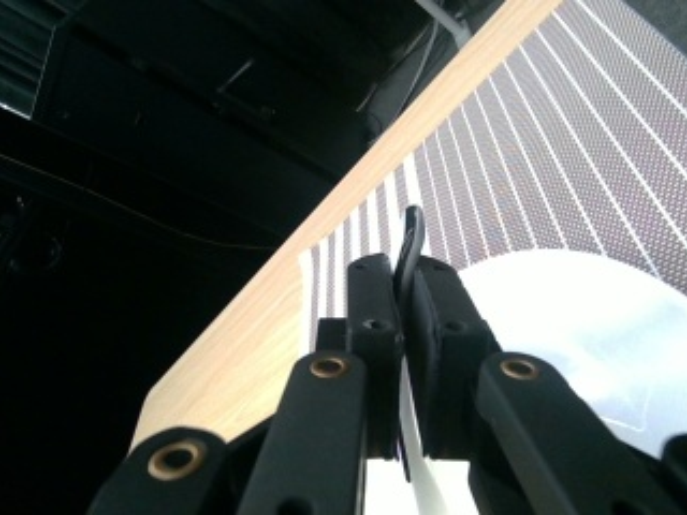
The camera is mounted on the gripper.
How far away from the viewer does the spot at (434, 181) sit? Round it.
12 inches
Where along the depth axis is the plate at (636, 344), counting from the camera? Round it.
6 inches
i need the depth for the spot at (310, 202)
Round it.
66 inches
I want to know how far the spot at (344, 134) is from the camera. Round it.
71 inches
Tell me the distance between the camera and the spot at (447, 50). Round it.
71 inches
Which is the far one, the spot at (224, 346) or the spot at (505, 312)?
the spot at (224, 346)
